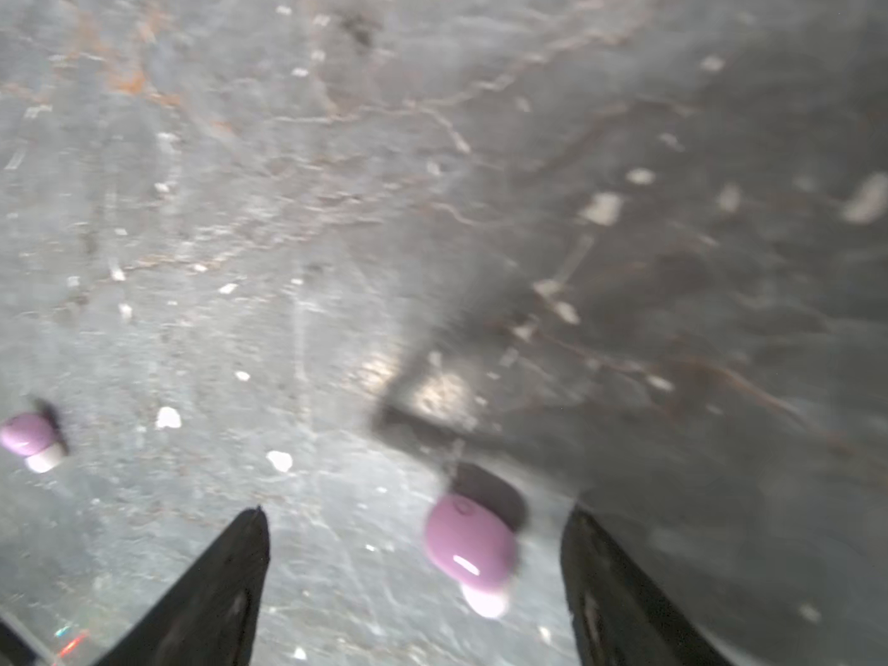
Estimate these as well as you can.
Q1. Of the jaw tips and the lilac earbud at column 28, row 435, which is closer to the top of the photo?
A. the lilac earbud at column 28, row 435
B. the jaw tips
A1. A. the lilac earbud at column 28, row 435

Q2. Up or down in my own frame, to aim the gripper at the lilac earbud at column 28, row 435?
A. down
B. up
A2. A. down

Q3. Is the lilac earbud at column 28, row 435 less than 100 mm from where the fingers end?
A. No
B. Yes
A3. A. No

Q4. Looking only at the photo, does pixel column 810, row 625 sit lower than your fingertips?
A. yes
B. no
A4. A. yes

